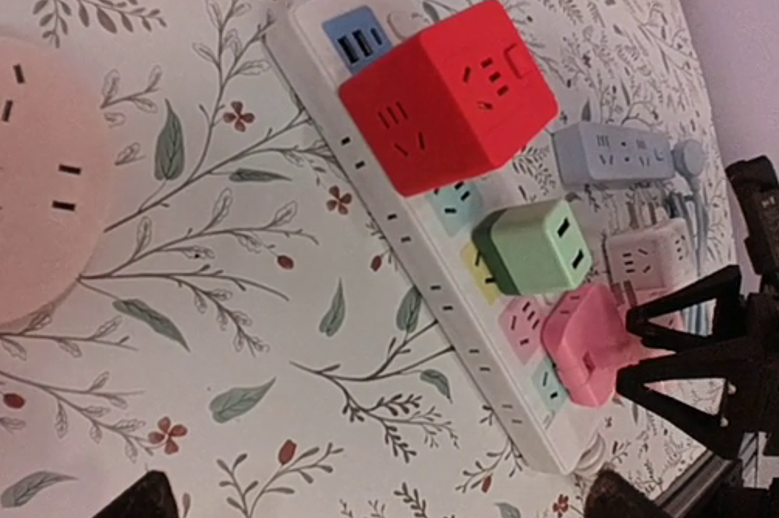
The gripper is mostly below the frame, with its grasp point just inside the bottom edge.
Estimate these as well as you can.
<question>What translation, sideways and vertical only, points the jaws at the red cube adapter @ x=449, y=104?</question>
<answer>24 millimeters right, then 52 millimeters up.</answer>
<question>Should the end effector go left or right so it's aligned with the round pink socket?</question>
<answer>Left.</answer>
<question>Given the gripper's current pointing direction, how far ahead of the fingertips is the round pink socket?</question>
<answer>77 millimeters.</answer>
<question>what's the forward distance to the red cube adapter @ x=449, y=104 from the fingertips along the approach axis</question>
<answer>128 millimeters.</answer>
